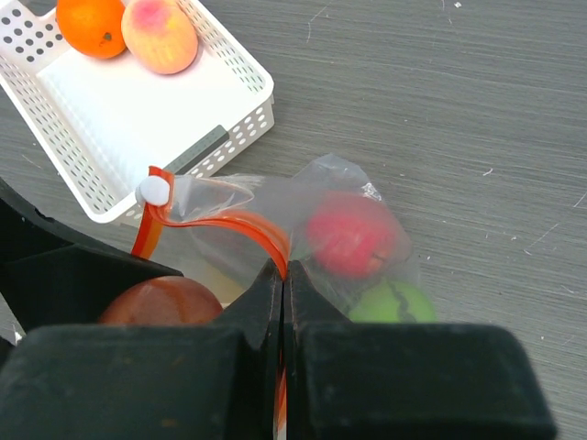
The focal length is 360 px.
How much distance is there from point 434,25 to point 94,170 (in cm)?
42.8

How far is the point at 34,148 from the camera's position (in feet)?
1.45

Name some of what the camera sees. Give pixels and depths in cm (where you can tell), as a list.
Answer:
- orange-red zipper (234,223)
- peach-pink fruit (158,35): 38.2 cm
- bag (266,197)

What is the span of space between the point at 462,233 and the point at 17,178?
516 mm

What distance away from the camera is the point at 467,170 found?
37.9 centimetres

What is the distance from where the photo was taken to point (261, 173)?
40.1 centimetres

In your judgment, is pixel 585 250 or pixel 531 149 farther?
pixel 531 149

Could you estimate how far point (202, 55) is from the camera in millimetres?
441

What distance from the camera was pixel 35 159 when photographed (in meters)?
0.44

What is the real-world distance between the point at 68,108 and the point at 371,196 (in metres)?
0.39

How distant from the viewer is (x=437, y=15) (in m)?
0.42

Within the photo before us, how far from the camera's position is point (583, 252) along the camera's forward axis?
0.35 metres

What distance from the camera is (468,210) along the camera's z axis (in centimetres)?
37.0

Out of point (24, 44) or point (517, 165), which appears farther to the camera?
point (24, 44)

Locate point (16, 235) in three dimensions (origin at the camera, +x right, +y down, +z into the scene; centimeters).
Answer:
(-10.5, 0.4, 13.7)

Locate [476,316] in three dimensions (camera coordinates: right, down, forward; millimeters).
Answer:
(182, 90, 346)

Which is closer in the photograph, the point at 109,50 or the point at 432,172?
the point at 432,172

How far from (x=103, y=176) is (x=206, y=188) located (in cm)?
27.0
